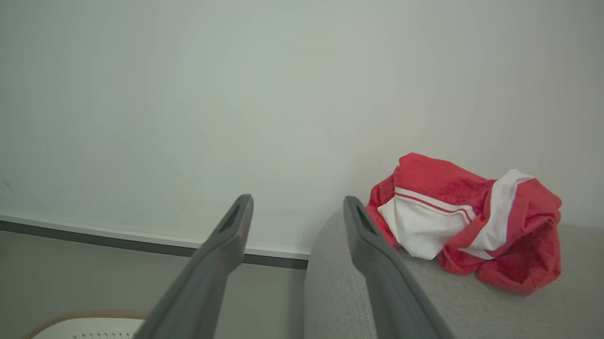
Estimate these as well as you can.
- Is the spot at pixel <72, 285> farther from the camera than the spot at pixel <85, 18>?
A: No
B: Yes
- B
- Is the spot at pixel <442, 186> farther from the camera than the spot at pixel <299, 100>?
A: No
B: Yes
- A
- Is the spot at pixel <515, 41> farther from the camera than the spot at pixel <467, 216>?
A: No
B: Yes
- B
- How much distance separates the camera from the spot at pixel <140, 92>?
A: 1088 millimetres
B: 509 millimetres
- B
